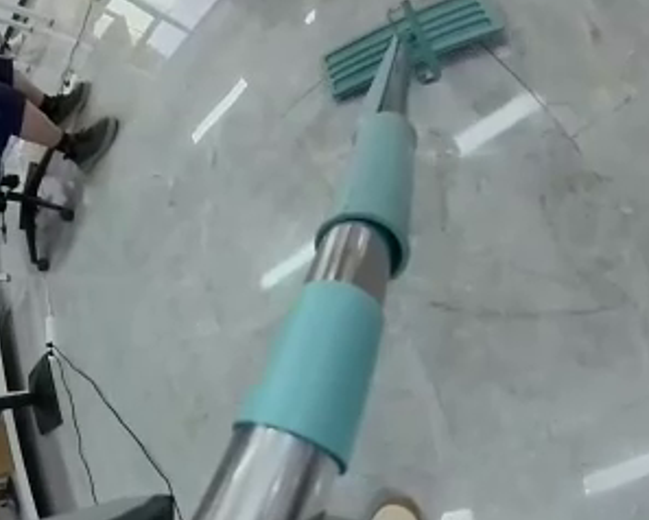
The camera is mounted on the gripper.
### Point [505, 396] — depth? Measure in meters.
About 0.478m

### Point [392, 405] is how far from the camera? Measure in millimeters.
About 546mm

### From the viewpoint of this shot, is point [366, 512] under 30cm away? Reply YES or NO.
NO

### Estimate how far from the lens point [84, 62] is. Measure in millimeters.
About 1284mm

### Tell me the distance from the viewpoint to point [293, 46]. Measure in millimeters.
About 721mm

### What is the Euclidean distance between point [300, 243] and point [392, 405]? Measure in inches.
About 13.4in

